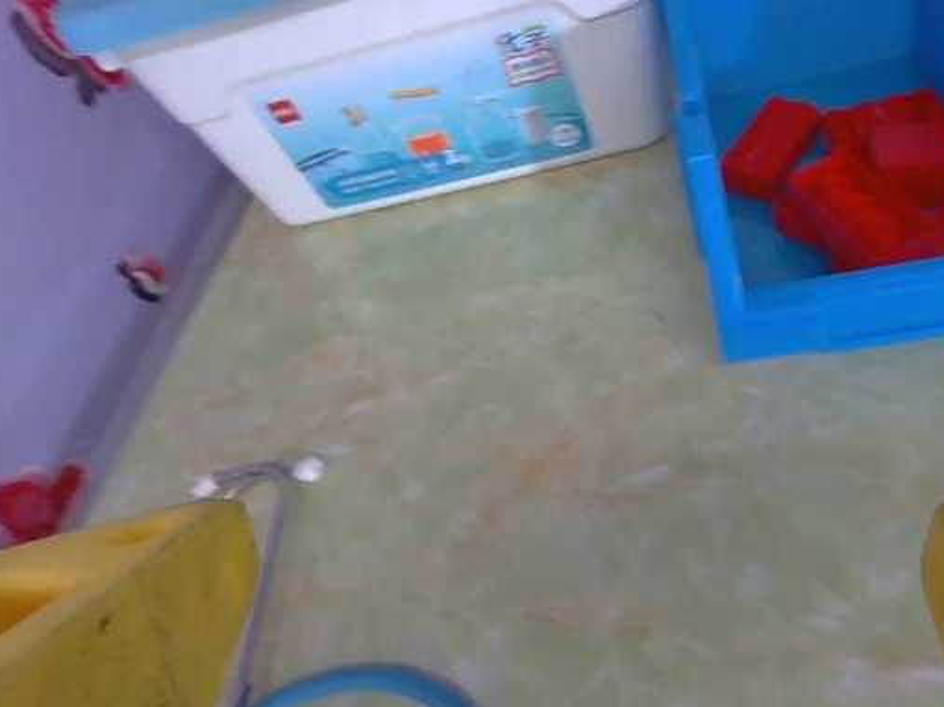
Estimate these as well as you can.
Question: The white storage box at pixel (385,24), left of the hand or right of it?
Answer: Should be left.

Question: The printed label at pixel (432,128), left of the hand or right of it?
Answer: Should be left.

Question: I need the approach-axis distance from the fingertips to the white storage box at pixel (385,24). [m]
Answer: 0.317 meters forward.

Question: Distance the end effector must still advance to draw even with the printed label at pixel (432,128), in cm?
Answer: Something like 34.7 centimeters.

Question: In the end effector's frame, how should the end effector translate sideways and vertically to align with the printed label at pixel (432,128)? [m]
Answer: The gripper should go 0.095 meters left and 0.067 meters down.

